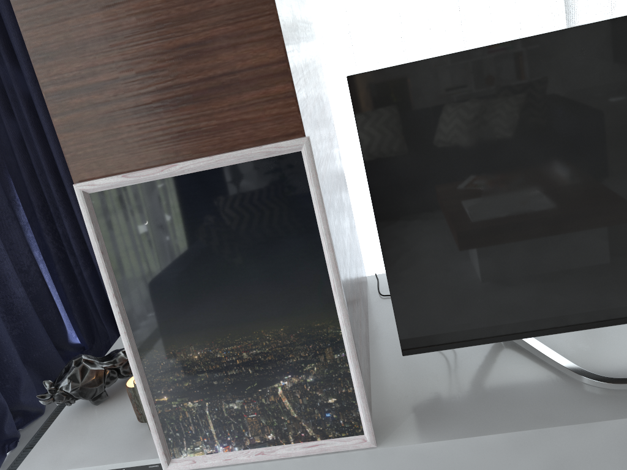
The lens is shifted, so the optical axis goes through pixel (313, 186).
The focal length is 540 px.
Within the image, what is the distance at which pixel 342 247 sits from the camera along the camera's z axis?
135 cm

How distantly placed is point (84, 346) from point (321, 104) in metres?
2.22

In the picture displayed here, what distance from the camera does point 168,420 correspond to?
1234mm

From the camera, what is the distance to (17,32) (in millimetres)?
2446

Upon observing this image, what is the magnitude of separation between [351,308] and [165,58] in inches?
27.5

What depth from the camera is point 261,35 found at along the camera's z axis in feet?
3.33

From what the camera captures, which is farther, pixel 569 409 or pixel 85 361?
pixel 85 361

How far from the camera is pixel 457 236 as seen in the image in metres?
1.25

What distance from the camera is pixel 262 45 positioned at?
1.02 m

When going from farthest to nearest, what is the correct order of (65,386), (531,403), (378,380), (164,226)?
(65,386), (378,380), (531,403), (164,226)

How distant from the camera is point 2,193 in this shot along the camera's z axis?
2572 millimetres

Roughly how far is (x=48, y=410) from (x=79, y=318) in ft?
1.54

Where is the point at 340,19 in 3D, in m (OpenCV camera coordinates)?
(0.12, -0.75, 2.43)

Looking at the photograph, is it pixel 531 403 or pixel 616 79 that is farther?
pixel 531 403

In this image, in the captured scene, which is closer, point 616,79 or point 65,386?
point 616,79

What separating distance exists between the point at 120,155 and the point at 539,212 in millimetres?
917

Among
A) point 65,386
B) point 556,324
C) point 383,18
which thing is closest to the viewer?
point 556,324

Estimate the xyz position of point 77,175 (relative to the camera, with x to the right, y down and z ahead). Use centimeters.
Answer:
(-49, -2, 112)

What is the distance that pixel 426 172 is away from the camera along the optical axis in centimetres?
122

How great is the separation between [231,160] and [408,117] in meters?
0.40

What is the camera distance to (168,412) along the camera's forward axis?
1.23m

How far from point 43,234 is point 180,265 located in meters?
1.91

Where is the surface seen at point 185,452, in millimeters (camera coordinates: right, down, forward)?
(-296, 614, 1249)
